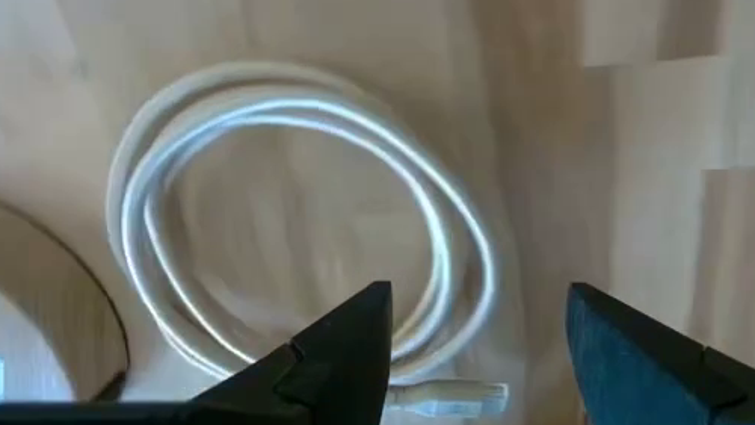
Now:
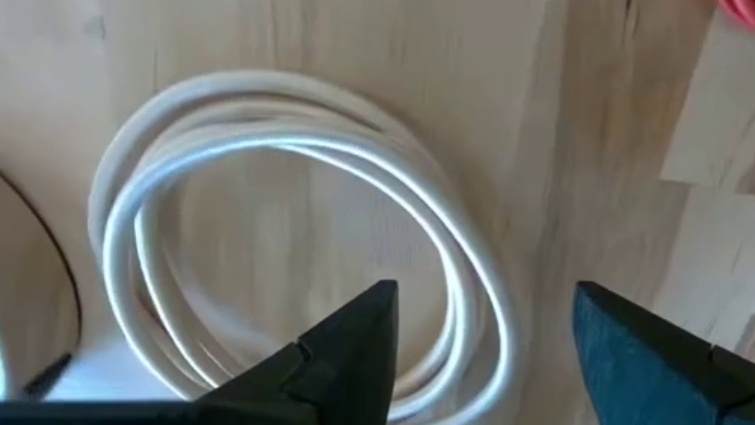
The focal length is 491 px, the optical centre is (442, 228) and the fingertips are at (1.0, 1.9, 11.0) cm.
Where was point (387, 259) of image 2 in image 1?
[370, 207]
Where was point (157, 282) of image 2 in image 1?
[181, 279]
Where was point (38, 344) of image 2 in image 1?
[94, 362]
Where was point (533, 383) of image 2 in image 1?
[528, 288]
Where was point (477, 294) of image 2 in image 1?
[453, 223]
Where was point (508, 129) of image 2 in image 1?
[439, 60]
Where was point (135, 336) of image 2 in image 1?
[174, 332]
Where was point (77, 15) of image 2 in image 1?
[58, 63]
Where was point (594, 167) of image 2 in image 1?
[523, 71]
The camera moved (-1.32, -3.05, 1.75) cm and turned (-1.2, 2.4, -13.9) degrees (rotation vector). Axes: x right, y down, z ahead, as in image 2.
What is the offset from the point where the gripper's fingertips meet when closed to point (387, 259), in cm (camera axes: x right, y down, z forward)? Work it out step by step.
In image 1: (370, 207)
Lens distortion: small
With the camera's turn undone = (370, 207) rotated by (1.2, -2.4, 13.9) degrees = (357, 177)
Shift in y = 177 − 259 = -82 px
Pixels from centre = 177 − 228 = -51 px
Depth = (focal length × move down − pixels from centre × move ahead) ÷ shift = (491 × (-3.05) − (-51) × 1.75) ÷ (-82) = (-1497.55 − (-89.25)) ÷ (-82) = -1408.3 ÷ (-82) = 17.2 cm
Right of the camera = (x − centre x) × depth ÷ focal length = (387 − 442) × 17.2 ÷ 491 = -1.9 cm
Down from the camera = (y − centre y) × depth ÷ focal length = (259 − 228) × 17.2 ÷ 491 = 1.1 cm
Offset = (right, down, depth) − fingertips = (-1.9, 1.1, 17.2) − (1.0, 1.9, 11.0) = (-2.9, -0.8, 6.2) cm
Would the fingertips close on that exact spot? no
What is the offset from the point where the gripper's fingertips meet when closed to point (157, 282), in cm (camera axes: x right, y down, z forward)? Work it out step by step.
In image 1: (181, 279)
Lens distortion: small
With the camera's turn undone = (181, 279) rotated by (1.2, -2.4, 13.9) degrees = (151, 202)
Shift in y = 202 − 282 = -80 px
Pixels from centre = 202 − 228 = -26 px
Depth = (focal length × move down − pixels from centre × move ahead) ÷ shift = (491 × (-3.05) − (-26) × 1.75) ÷ (-80) = (-1497.55 − (-45.5)) ÷ (-80) = -1452.05 ÷ (-80) = 18.2 cm
Right of the camera = (x − centre x) × depth ÷ focal length = (157 − 442) × 18.2 ÷ 491 = -10.6 cm
Down from the camera = (y − centre y) × depth ÷ focal length = (282 − 228) × 18.2 ÷ 491 = 2.0 cm
Offset = (right, down, depth) − fingertips = (-10.6, 2.0, 18.2) − (1.0, 1.9, 11.0) = (-11.6, 0.1, 7.2) cm
Would the fingertips close on that exact spot? no
